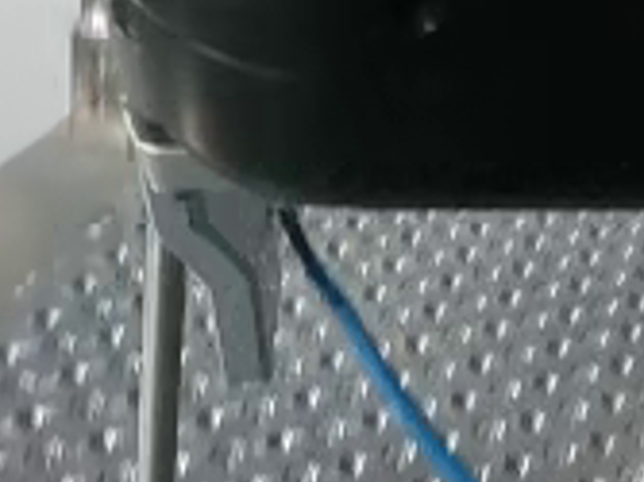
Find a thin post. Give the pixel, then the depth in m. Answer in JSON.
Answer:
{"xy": [160, 410], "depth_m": 0.242}

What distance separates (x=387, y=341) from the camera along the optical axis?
0.350 metres

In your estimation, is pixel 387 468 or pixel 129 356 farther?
pixel 129 356

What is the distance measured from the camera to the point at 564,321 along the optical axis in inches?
14.56

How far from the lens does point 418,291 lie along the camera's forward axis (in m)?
0.377

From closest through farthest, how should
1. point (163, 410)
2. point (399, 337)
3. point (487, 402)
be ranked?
point (163, 410) → point (487, 402) → point (399, 337)

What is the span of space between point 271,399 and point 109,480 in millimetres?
53

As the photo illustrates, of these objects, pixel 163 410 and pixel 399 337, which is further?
pixel 399 337

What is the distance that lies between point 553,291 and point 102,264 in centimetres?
14.7

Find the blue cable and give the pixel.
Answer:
(429, 445)

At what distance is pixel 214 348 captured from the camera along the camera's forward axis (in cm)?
33.8

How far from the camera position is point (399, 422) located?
318mm

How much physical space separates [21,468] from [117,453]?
0.023 metres

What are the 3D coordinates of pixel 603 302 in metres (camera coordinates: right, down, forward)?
(0.093, 0.020, 0.384)

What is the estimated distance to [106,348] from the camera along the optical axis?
333 millimetres

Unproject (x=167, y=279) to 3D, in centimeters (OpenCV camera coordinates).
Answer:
(-2.9, 0.7, 22.6)

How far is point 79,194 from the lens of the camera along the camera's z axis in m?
0.408

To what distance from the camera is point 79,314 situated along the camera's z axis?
1.137 ft

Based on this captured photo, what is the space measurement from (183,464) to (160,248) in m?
0.091
